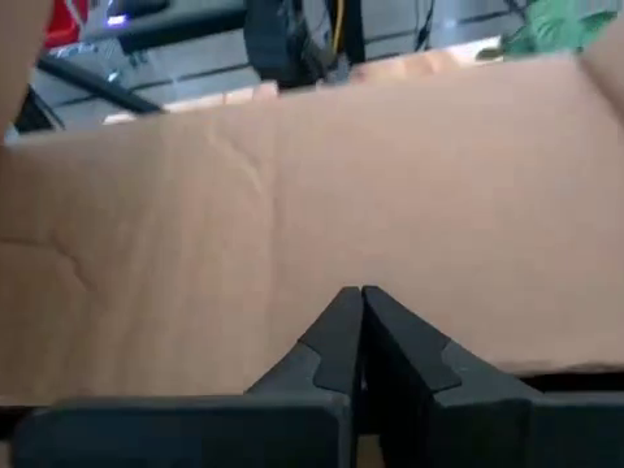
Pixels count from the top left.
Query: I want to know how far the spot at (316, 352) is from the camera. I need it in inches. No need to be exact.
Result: Roughly 3 inches from the viewpoint.
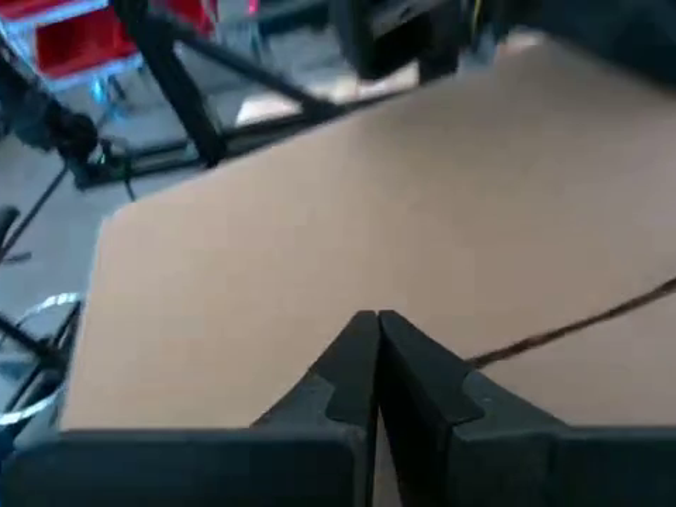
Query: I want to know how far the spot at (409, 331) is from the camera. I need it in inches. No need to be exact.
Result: Roughly 4 inches from the viewpoint.
